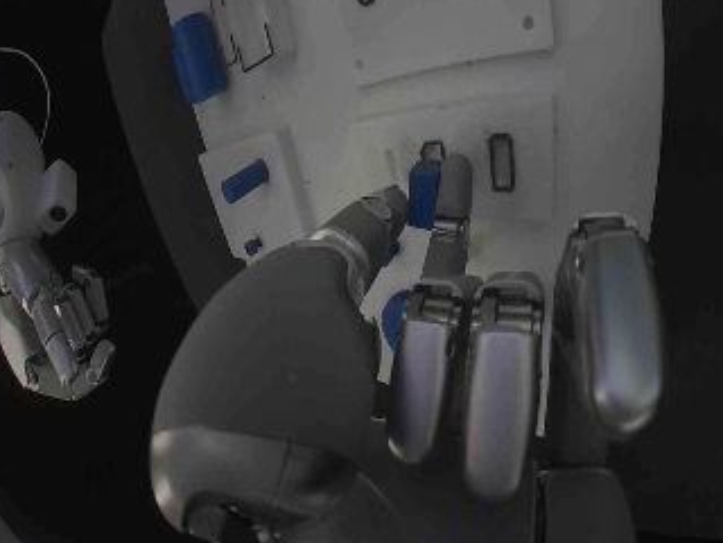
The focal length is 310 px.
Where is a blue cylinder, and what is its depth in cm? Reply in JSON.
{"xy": [199, 64], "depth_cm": 20.9}
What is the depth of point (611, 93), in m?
0.104
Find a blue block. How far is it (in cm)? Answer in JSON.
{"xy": [425, 175], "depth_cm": 13.4}
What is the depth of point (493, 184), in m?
0.145
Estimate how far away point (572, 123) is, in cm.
11.8
